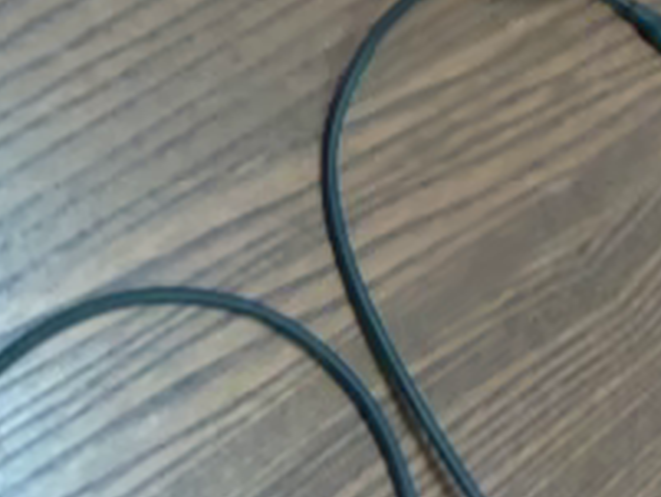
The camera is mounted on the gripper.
farther target (pixel 172,123, pixel 494,64) = Pixel 494,64.
pixel 560,432 depth estimate = 0.318 m.
pixel 235,83 distance to camera = 0.304 m.
nearer item, pixel 31,278 vs pixel 537,67 = Pixel 31,278.
range to pixel 481,126 = 0.337 m.
